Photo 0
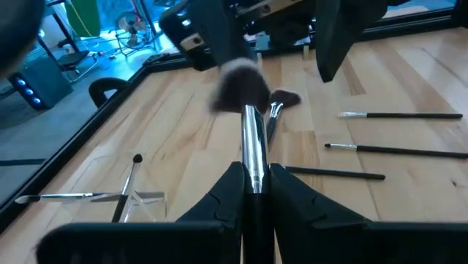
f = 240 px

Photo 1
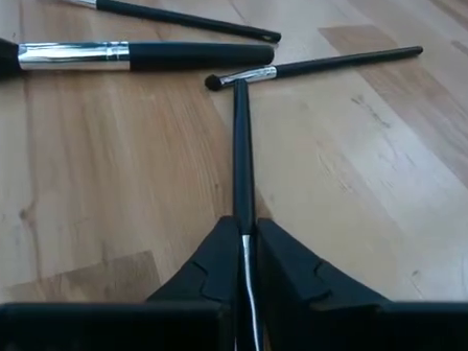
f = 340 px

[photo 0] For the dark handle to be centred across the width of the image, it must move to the left.
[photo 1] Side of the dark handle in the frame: left.
